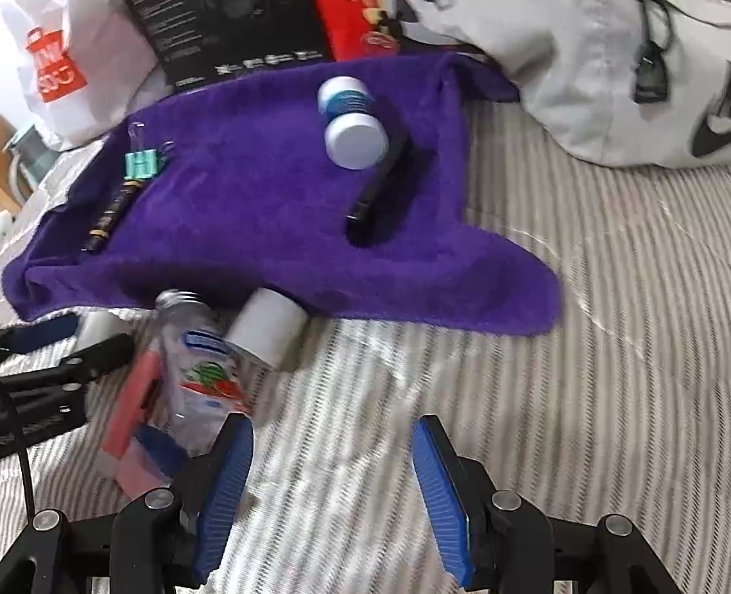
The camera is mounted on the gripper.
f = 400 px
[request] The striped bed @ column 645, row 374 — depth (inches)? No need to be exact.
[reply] 6 inches.
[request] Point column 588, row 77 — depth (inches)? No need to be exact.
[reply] 7 inches.
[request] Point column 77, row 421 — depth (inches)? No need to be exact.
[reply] 6 inches.
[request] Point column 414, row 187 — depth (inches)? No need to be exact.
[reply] 9 inches.
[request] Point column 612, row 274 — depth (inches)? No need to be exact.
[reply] 7 inches.
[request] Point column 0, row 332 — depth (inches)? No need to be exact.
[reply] 6 inches.
